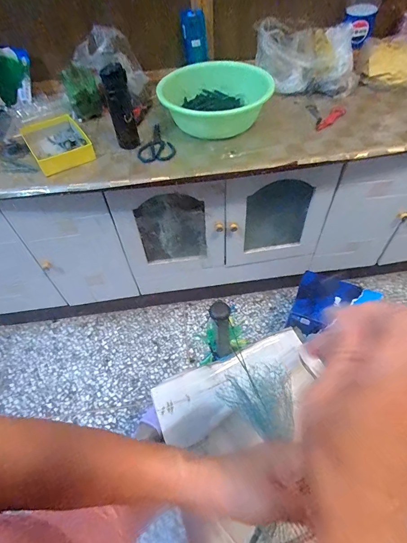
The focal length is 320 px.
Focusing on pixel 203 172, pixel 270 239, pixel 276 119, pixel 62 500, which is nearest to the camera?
pixel 62 500

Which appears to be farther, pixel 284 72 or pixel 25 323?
pixel 25 323

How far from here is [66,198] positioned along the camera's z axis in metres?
0.863

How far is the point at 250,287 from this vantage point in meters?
1.391

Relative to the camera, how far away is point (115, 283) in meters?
1.264

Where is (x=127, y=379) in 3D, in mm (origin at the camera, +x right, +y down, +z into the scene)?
(-296, 418, 1240)

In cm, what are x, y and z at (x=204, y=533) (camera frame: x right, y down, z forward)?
(0.1, 33.8, 41.3)

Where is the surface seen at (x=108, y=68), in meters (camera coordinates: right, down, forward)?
(-0.244, -0.518, 0.816)

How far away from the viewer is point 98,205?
913mm

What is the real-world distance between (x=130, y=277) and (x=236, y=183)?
0.573m

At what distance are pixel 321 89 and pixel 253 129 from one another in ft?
0.927

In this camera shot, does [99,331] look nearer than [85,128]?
No

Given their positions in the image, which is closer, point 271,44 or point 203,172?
point 203,172

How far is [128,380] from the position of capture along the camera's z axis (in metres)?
1.237

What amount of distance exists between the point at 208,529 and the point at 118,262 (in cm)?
91.1

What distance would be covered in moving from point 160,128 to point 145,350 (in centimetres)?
83.6

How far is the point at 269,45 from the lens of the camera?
1.019 m

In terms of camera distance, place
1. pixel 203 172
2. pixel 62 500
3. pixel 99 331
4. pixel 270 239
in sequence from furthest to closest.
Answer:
pixel 99 331 > pixel 270 239 > pixel 203 172 > pixel 62 500

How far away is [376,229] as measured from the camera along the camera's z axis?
1181 millimetres

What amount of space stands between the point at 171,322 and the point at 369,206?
87.4cm

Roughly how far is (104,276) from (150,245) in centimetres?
24.3

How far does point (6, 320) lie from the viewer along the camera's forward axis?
1364 mm

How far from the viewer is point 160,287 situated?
1300 mm
